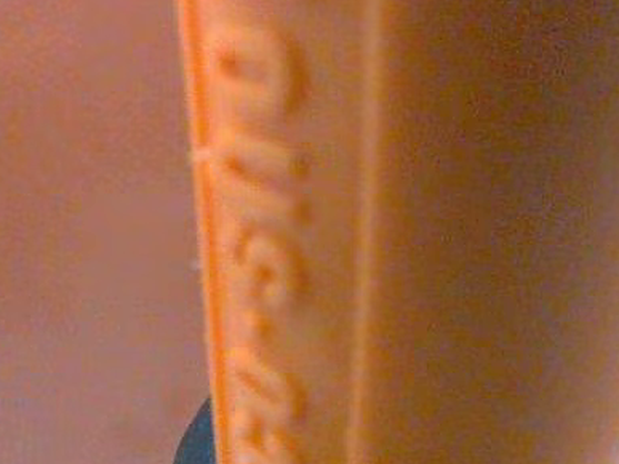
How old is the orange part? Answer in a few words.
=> Can't tell from the photo.
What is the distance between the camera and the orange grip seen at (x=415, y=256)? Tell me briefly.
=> Approximately 56mm.
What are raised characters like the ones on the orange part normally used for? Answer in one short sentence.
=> They are normally used to label or identify a part.
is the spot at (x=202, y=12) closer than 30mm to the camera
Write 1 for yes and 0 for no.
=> 0
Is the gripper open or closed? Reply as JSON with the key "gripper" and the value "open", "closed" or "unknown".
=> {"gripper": "unknown"}
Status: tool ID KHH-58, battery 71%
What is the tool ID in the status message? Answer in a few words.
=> KHH-58
